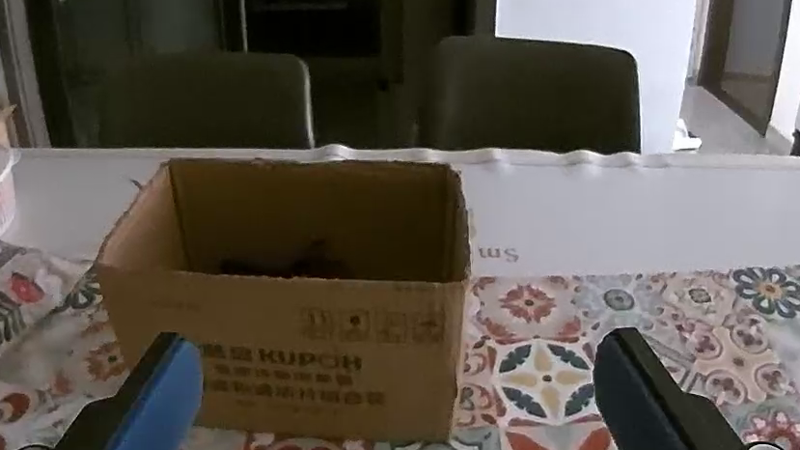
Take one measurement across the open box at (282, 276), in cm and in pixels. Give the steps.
True span ≈ 20.8 cm
Edge pixels: (278, 434), (285, 160)
Span in the image = sqrt((285 - 278)^2 + (434 - 160)^2) = 274 px
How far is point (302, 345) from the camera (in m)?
0.351
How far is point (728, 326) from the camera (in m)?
0.492
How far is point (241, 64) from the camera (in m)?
0.885
